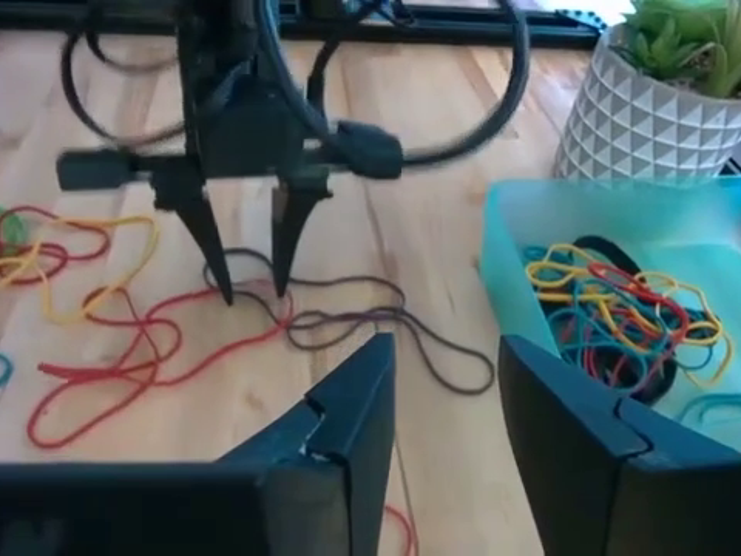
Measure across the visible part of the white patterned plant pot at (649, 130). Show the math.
Actual size ≈ 12.1 cm
Edge pixels: (577, 97), (730, 154)
Size in the image = sqrt((730 - 577)^2 + (154 - 97)^2) = 163 px
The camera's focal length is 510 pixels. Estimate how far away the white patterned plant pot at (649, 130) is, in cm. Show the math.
Depth = focal length * actual size / size in the image = 510 * 12.1 / 163 = 37.9 cm
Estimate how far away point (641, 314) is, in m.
0.319
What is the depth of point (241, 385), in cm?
29.2
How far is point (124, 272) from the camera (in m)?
0.335
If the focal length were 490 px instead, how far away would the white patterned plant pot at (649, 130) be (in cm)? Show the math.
Depth = focal length * actual size / size in the image = 490 * 12.1 / 163 = 36.4 cm
